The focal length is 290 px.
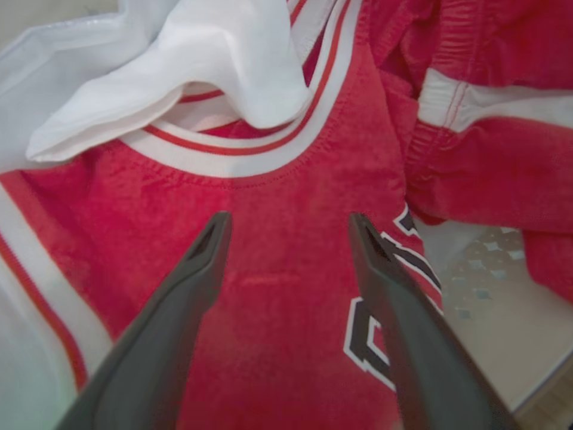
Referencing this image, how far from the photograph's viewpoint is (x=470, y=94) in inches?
4.99

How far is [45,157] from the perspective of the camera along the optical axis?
0.356 ft

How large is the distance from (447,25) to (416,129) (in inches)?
1.75

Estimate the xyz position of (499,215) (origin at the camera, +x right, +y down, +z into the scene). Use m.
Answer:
(0.092, 0.000, 0.126)

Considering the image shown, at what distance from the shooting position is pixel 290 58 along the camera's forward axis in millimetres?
137

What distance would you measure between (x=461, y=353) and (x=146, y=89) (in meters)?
0.14

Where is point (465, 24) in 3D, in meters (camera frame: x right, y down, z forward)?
(0.074, -0.079, 0.116)

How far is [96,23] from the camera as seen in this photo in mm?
116

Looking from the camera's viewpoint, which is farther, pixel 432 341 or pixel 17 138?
pixel 17 138

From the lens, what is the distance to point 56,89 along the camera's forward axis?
0.12 metres

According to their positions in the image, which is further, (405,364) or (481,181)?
(481,181)

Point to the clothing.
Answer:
[282, 178]

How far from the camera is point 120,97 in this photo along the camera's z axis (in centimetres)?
11.9

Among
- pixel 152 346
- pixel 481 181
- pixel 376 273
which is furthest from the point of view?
pixel 481 181

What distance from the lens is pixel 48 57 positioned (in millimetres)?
110

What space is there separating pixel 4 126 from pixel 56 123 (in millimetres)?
18

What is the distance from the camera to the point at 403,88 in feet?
0.46

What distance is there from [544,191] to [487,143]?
0.03m
